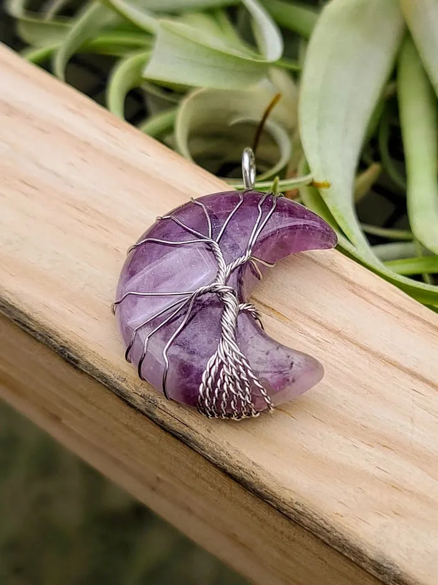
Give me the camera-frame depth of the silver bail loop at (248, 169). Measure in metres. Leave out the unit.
0.144
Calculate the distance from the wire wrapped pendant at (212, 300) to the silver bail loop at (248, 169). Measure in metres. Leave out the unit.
0.028
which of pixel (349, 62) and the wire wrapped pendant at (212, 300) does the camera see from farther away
pixel (349, 62)
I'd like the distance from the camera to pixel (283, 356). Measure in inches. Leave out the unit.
4.9
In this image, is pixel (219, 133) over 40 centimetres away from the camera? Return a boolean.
False
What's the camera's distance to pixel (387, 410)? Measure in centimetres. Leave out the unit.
12.5
